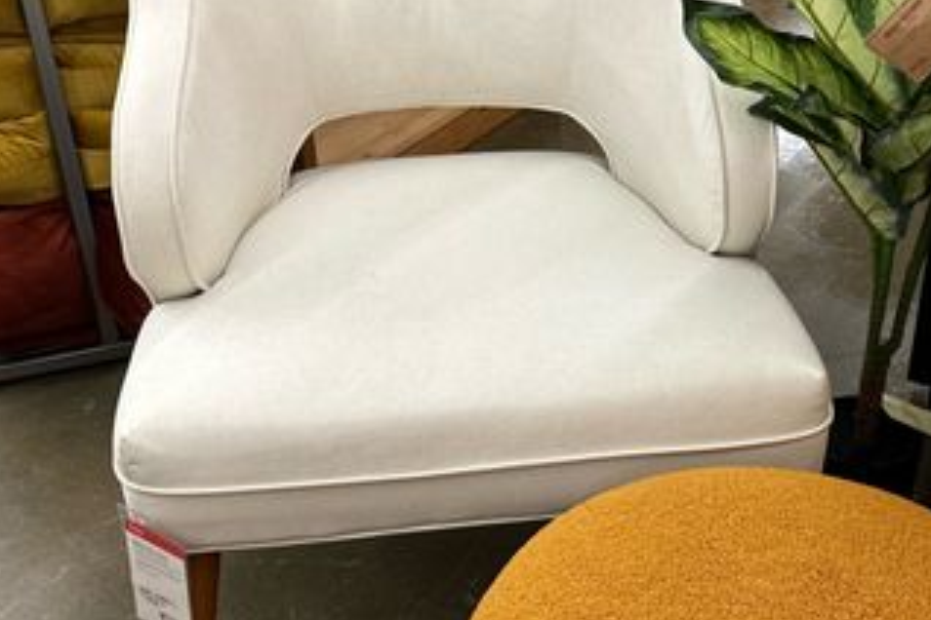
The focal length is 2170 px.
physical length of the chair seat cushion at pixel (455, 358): 0.59 metres
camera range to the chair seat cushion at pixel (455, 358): 1.88 metres
